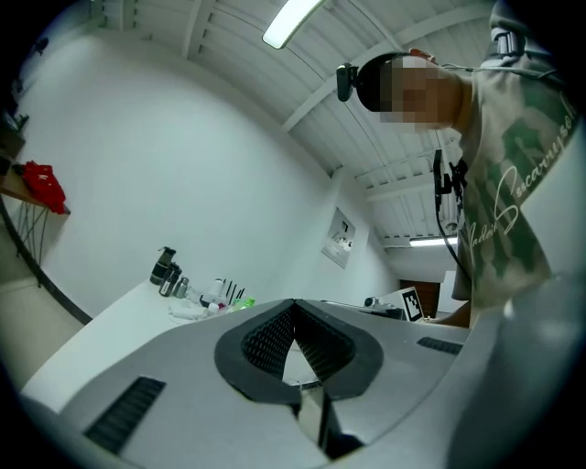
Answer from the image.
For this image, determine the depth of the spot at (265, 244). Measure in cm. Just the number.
126.6
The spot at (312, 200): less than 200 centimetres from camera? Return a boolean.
true
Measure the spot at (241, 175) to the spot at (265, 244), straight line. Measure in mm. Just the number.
674
